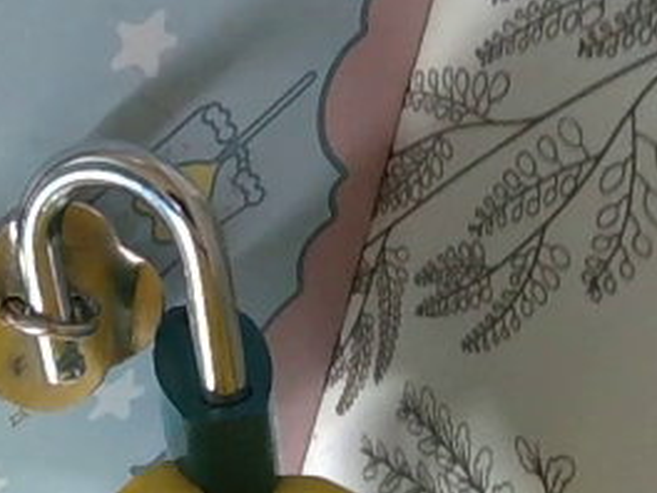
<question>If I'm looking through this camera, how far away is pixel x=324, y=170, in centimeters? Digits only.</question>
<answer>11.3</answer>
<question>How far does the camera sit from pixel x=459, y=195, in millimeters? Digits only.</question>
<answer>109</answer>
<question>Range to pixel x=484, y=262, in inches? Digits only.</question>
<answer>4.2</answer>
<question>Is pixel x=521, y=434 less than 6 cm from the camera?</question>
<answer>nope</answer>
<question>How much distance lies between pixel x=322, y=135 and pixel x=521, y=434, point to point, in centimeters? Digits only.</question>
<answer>3.8</answer>
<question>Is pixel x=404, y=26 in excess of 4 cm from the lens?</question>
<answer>yep</answer>
